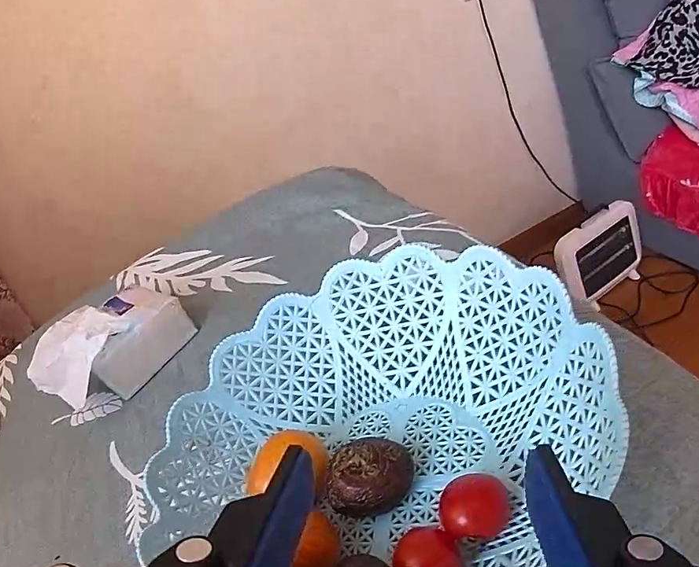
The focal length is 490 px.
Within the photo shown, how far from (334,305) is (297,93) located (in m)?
1.052

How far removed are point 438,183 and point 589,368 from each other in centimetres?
129.4

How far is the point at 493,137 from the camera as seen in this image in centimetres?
139.8

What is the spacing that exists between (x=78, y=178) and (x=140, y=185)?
0.563 feet

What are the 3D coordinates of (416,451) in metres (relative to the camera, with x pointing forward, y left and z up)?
(0.217, -0.030, -0.079)

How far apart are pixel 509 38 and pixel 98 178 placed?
1.213 meters

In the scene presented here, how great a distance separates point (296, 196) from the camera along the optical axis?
1.784 ft

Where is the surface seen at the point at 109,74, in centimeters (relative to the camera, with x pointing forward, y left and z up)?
(100.9, 59.8, 52.1)

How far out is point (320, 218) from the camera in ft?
1.631

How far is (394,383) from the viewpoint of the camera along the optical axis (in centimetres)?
25.3

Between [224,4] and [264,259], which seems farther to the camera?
[224,4]

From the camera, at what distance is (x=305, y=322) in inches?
10.65

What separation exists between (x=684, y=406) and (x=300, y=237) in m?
0.380

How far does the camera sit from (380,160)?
4.323 ft

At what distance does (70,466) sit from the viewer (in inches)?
13.03

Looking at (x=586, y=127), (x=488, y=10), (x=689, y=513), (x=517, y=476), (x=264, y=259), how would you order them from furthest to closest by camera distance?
(x=586, y=127)
(x=488, y=10)
(x=264, y=259)
(x=517, y=476)
(x=689, y=513)

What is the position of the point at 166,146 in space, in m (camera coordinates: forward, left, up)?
(1.123, 0.462, 0.347)

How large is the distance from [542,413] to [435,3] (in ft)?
4.334

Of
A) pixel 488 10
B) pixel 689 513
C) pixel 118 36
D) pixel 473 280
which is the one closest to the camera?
pixel 689 513

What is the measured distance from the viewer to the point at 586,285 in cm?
122.2

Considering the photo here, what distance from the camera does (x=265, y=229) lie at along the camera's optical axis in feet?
1.717

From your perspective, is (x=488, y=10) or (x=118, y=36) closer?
(x=118, y=36)

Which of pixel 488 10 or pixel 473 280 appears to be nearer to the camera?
pixel 473 280
